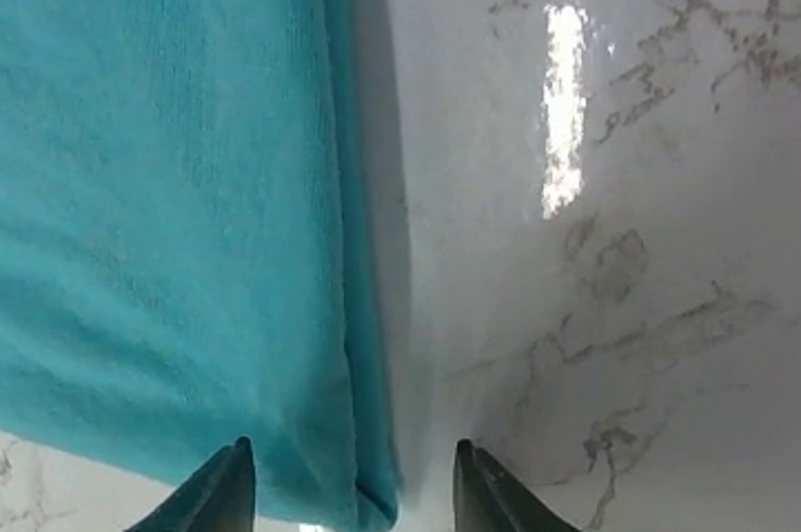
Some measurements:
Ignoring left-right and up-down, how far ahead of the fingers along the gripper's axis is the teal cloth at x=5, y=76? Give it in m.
About 0.066 m, forward only.
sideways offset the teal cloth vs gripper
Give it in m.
Close to 0.066 m to the left.
